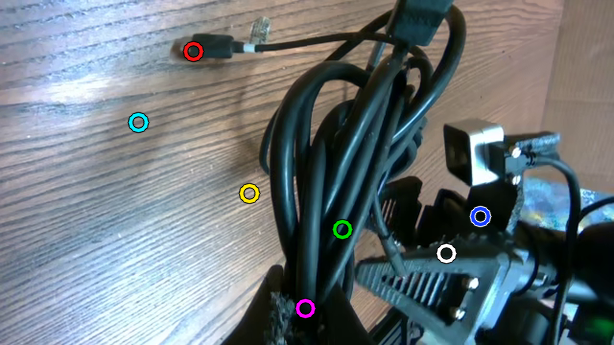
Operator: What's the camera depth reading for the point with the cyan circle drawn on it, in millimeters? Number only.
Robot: 166
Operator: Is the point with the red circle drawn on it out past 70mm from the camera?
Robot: Yes
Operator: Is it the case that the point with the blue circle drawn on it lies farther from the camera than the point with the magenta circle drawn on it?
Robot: Yes
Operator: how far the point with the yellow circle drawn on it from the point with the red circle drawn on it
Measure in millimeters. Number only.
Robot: 101
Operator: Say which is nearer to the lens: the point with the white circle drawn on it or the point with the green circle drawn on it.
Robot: point with the green circle drawn on it
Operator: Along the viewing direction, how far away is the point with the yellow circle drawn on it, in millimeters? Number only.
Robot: 227
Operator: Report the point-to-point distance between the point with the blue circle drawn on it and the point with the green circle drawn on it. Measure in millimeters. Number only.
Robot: 196
